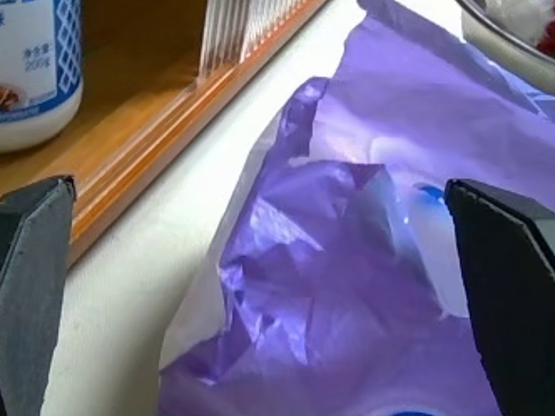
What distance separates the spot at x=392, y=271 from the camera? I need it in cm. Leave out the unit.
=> 13.0
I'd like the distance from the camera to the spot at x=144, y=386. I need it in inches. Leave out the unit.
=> 6.6
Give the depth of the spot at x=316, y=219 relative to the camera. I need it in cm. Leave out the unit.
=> 13.6
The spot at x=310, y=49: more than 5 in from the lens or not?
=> yes
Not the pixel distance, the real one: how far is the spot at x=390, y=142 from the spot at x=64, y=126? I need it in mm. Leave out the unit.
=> 110
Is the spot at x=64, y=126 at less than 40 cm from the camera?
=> yes
